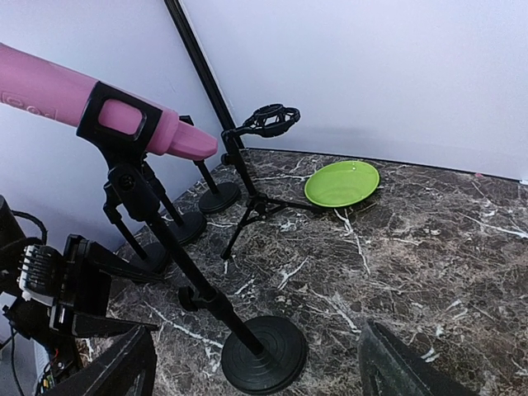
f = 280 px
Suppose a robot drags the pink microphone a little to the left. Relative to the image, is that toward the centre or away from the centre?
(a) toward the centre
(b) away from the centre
b
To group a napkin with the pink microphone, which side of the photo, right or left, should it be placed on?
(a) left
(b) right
a
